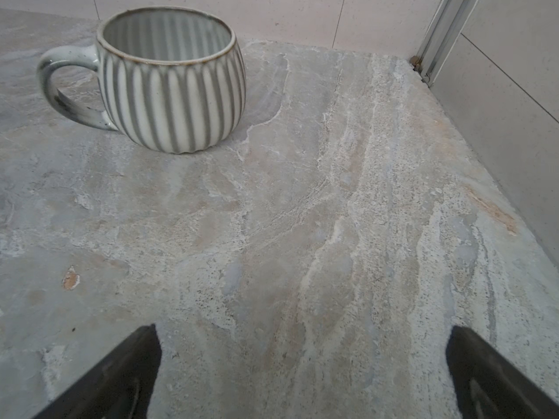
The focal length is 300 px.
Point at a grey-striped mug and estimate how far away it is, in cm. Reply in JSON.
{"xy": [196, 80], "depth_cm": 18.7}
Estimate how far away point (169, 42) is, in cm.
23.6
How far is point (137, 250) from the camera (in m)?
0.182
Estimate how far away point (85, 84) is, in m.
0.270
